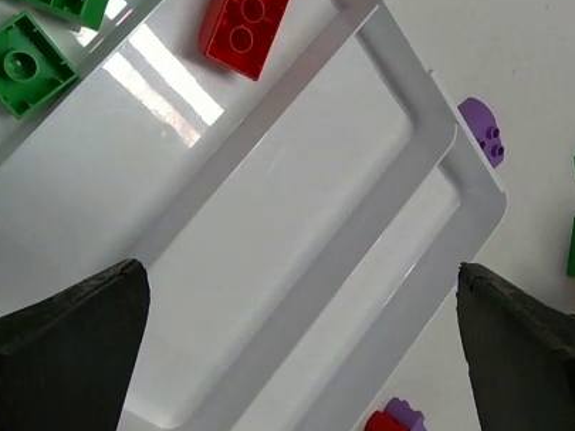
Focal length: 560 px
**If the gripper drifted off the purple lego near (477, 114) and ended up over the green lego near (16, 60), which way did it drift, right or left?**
Left.

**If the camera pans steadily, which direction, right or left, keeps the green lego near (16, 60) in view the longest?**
Left.

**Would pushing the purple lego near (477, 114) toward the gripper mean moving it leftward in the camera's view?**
Yes.

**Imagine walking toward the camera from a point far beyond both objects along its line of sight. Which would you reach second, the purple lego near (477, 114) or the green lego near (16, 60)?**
The green lego.

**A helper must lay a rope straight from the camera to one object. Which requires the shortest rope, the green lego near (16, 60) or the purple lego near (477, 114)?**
The green lego.

